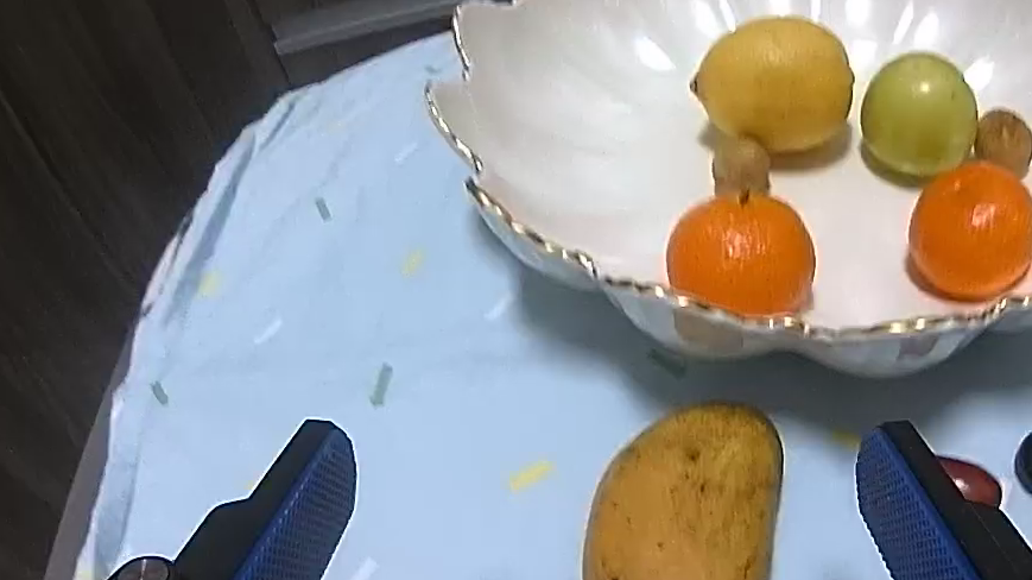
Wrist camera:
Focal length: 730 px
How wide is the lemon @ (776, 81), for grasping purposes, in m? 0.059 m.
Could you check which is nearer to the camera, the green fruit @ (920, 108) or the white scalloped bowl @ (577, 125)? The green fruit.
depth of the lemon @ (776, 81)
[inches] 10.4 in.
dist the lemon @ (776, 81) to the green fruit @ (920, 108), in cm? 5.6 cm.
